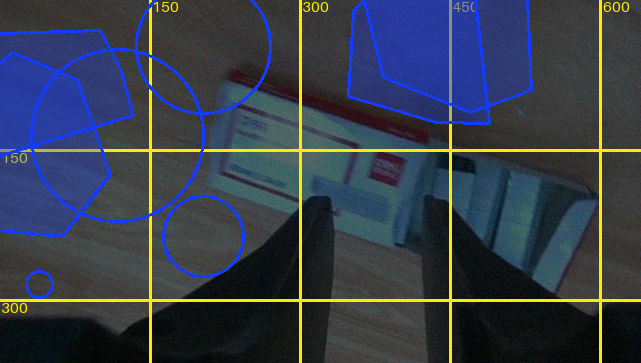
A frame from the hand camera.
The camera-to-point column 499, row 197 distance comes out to 193 millimeters.
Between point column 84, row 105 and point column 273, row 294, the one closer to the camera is point column 273, row 294.
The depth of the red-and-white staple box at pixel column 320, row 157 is 197 millimeters.
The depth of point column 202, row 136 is 219 millimeters.
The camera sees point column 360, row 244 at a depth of 220 millimeters.
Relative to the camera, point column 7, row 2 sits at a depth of 217 millimeters.
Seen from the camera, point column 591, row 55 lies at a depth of 174 millimeters.
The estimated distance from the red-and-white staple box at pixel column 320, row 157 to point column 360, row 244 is 41 millimeters.
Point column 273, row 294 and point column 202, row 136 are 130 millimeters apart.
